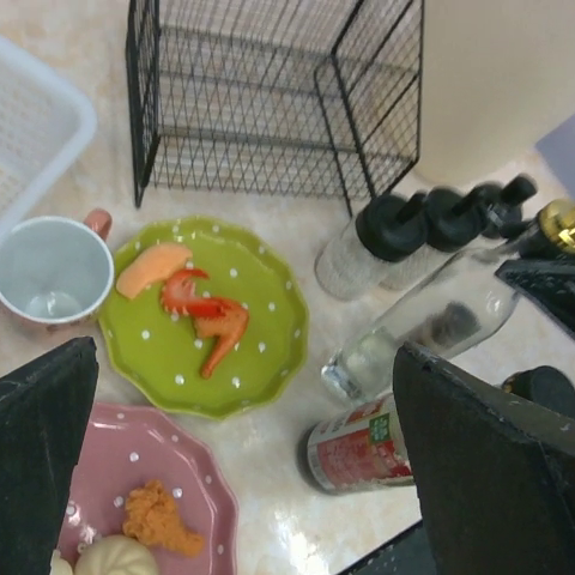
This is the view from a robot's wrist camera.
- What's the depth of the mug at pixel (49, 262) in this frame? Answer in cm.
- That's 40.6 cm.
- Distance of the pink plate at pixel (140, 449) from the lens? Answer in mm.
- 411 mm or so.
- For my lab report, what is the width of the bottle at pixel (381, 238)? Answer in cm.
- Approximately 5.3 cm.
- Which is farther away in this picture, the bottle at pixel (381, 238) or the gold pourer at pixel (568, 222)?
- That would be the bottle.
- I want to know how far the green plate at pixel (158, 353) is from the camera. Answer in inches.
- About 17.7 in.
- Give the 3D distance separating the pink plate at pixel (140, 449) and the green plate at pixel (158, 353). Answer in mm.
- Approximately 82 mm.
